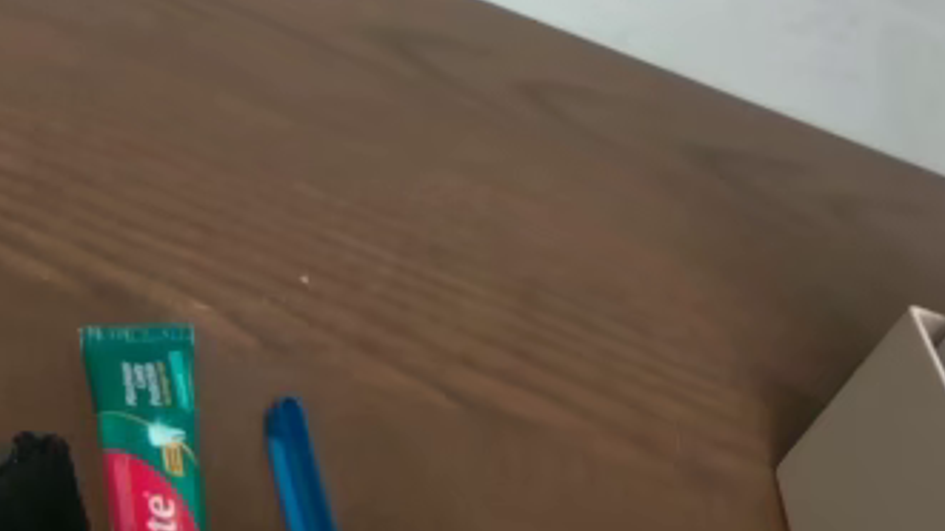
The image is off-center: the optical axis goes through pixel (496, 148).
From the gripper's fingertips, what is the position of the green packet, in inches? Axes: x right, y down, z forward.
(-4.3, 1.2, 7.4)
